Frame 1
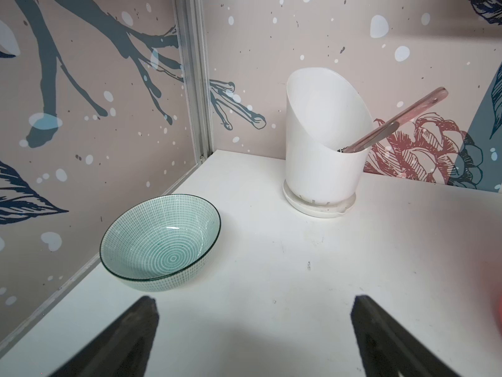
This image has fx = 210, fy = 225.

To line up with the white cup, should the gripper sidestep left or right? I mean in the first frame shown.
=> right
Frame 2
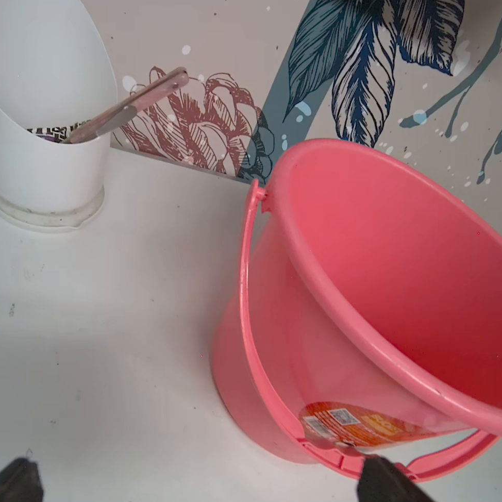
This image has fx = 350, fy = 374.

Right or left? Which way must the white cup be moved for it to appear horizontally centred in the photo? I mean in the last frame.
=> right
